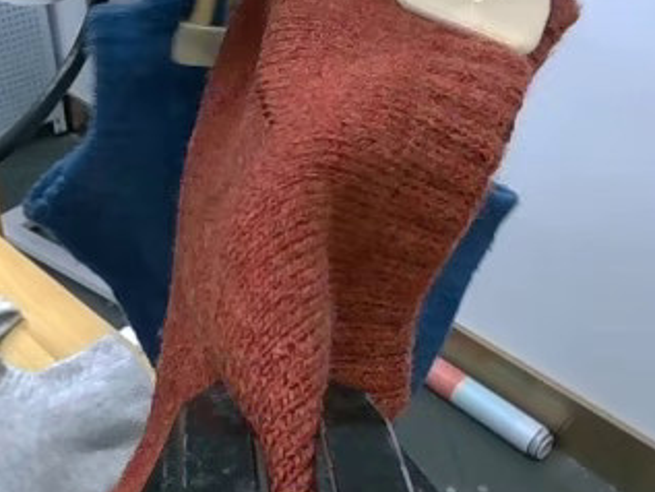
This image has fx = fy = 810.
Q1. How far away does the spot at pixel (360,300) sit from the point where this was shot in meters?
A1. Approximately 0.105 metres

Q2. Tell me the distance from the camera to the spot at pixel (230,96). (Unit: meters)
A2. Approximately 0.122 metres

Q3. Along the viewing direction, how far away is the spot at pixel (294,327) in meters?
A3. Approximately 0.085 metres

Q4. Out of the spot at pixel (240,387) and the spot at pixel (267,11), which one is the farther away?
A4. The spot at pixel (267,11)

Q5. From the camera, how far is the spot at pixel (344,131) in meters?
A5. Approximately 0.098 metres

